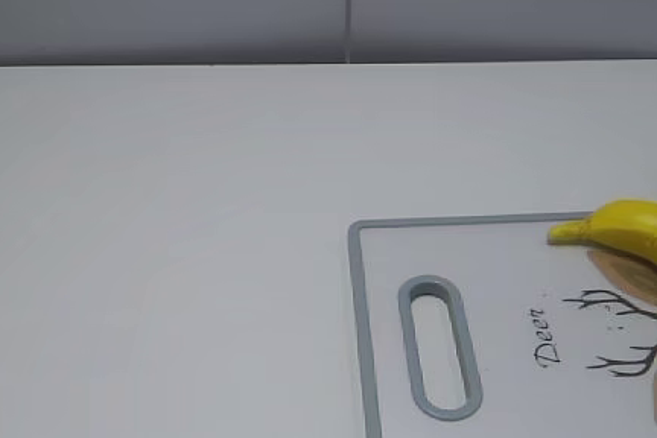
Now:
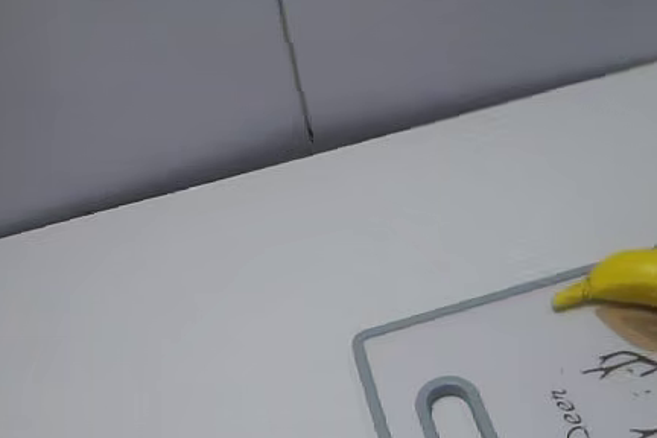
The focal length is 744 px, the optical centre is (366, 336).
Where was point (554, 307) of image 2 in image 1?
[549, 240]
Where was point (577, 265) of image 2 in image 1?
[578, 211]
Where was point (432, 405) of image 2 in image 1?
[414, 299]
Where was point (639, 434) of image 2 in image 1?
[604, 361]
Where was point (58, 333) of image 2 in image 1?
[56, 158]
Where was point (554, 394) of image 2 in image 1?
[532, 312]
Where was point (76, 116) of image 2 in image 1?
out of view
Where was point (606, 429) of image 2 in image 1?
[574, 352]
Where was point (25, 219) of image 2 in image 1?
[46, 51]
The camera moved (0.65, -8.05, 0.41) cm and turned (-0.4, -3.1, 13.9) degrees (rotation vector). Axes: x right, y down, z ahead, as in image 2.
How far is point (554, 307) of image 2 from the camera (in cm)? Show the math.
In image 1: (549, 240)
Lens distortion: small
Corrected for the turn = (549, 240) rotated by (0.4, 3.1, -13.9) degrees = (562, 187)
Parallax in y = 187 - 307 = -120 px
Pixels from centre = 187 - 336 = -149 px
Depth = (focal length × move down - pixels from centre × move ahead) / parallax = (744 × (-8.05) - (-149) × 0.41) / (-120) = (-5989.2 - (-61.09)) / (-120) = -5928.11 / (-120) = 49.4 cm
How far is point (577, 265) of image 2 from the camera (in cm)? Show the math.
In image 1: (578, 211)
Lens distortion: small
Corrected for the turn = (578, 211) rotated by (0.4, 3.1, -13.9) degrees = (584, 151)
Parallax in y = 151 - 265 = -114 px
Pixels from centre = 151 - 336 = -185 px
Depth = (focal length × move down - pixels from centre × move ahead) / parallax = (744 × (-8.05) - (-185) × 0.41) / (-114) = (-5989.2 - (-75.85)) / (-114) = -5913.35 / (-114) = 51.9 cm
